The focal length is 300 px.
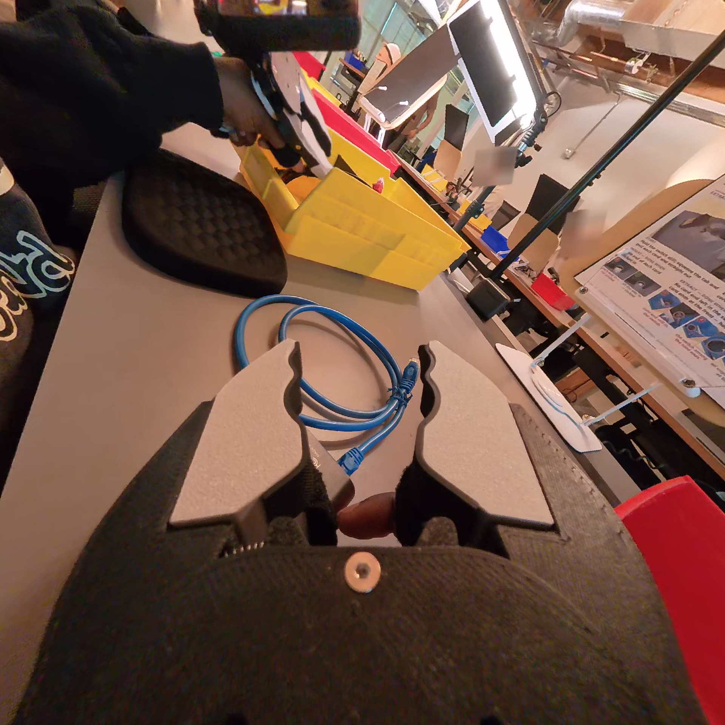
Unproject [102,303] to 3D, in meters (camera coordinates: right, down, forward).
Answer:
(-0.148, -0.034, 0.173)

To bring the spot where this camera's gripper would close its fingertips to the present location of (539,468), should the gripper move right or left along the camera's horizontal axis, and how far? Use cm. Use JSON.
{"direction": "right", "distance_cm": 4.2}

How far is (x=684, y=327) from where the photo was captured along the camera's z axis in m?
0.423

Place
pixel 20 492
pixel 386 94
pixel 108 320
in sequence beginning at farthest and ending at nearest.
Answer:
pixel 386 94, pixel 108 320, pixel 20 492

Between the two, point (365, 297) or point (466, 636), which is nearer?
point (466, 636)

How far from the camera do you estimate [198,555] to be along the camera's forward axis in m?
0.055

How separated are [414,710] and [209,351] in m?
0.195

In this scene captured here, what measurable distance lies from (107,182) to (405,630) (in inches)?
13.45

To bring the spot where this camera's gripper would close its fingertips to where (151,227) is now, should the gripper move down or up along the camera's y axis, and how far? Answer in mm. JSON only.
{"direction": "up", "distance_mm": 84}

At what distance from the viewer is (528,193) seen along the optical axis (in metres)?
4.727

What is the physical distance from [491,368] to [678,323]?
0.254 m

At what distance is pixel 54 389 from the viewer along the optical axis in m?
0.134

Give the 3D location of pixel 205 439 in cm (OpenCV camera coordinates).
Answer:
(-4.1, 2.0, 7.9)

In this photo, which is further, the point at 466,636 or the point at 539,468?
the point at 539,468

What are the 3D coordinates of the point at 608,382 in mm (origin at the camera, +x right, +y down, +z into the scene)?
(1220, 98, 1511)

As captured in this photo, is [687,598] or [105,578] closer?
[105,578]

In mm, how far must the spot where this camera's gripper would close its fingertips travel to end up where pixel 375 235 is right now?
258

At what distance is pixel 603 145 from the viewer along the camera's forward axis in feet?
13.736

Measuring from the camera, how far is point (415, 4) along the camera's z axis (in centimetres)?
498.3

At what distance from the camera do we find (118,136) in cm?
23.5

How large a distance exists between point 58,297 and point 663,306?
2.191 feet

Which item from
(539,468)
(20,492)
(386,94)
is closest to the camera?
(539,468)

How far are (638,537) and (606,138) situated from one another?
591.8cm

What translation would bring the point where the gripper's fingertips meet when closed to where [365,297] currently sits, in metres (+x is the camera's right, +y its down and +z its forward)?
(0.004, -0.074, 0.240)

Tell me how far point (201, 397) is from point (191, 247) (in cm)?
11.9

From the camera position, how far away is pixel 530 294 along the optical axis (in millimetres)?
1737

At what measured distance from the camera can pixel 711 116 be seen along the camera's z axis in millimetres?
3321
